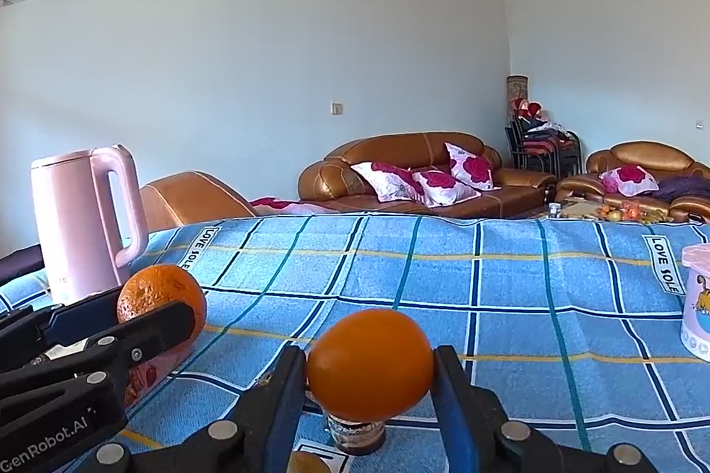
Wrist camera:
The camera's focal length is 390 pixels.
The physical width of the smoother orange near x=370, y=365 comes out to 37 millimeters.
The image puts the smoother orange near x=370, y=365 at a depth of 106 millimeters.
